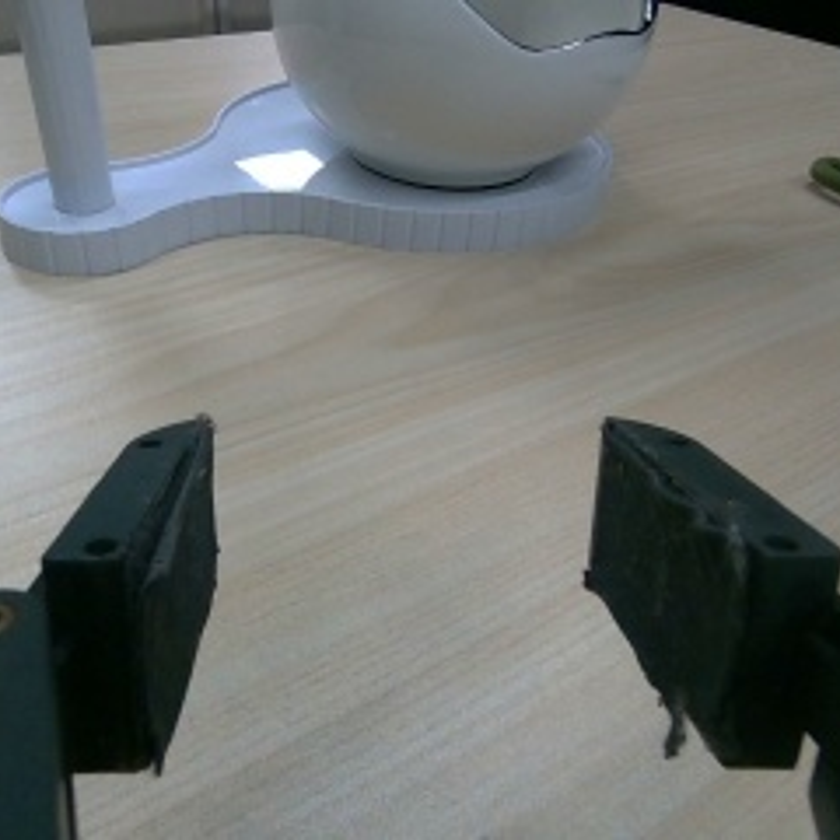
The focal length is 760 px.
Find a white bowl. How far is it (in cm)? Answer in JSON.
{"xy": [456, 89], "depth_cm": 23.3}
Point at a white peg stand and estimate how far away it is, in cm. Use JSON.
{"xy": [267, 180], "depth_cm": 27.7}
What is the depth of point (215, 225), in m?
0.268
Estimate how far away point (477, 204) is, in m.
0.272
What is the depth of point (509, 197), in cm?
27.8
